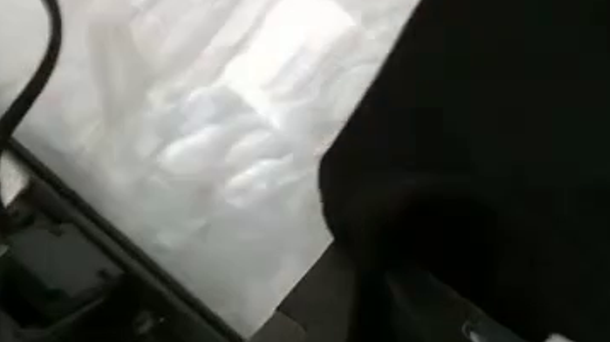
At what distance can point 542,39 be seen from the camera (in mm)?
193

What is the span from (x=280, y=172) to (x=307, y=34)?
0.180 ft

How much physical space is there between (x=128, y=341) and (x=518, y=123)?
160 mm

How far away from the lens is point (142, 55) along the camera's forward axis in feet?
0.735

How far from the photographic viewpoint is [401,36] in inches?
7.93

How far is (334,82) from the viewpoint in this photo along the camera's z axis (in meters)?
0.214

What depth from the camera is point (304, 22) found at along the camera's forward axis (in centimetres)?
21.5

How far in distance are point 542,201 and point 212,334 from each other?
0.133 metres

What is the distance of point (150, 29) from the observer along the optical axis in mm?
223

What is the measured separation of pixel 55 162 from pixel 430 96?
0.510ft

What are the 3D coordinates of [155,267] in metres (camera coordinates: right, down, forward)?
(-0.061, 0.040, 0.225)

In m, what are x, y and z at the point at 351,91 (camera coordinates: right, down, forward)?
(0.018, -0.031, 0.214)

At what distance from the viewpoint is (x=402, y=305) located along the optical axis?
7.7 centimetres

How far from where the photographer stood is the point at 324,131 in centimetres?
21.6

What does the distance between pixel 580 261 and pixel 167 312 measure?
15.5cm

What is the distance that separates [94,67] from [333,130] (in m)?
0.101

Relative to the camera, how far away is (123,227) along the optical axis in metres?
0.226

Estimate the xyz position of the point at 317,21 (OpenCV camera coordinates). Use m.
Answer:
(0.005, -0.058, 0.214)
